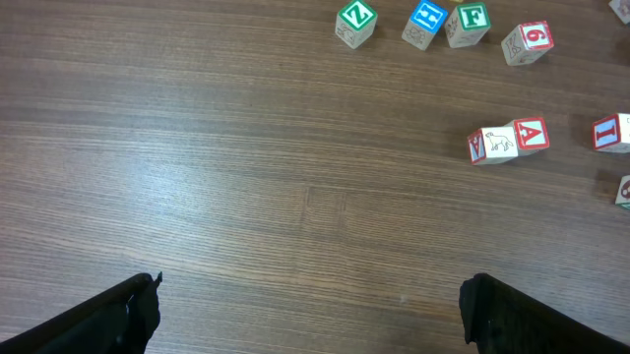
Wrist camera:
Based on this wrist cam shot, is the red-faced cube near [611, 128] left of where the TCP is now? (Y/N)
N
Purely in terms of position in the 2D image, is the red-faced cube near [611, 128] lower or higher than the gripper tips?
In the 2D image, the red-faced cube near [611, 128] appears higher than the gripper tips.
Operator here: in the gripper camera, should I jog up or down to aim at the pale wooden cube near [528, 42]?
I'd say up.
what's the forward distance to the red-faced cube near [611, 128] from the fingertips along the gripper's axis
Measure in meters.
0.220 meters forward.
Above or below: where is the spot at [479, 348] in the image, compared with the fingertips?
The spot at [479, 348] appears below the fingertips in the image.
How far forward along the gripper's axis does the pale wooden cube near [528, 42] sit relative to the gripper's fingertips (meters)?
The pale wooden cube near [528, 42] is 0.266 meters ahead.
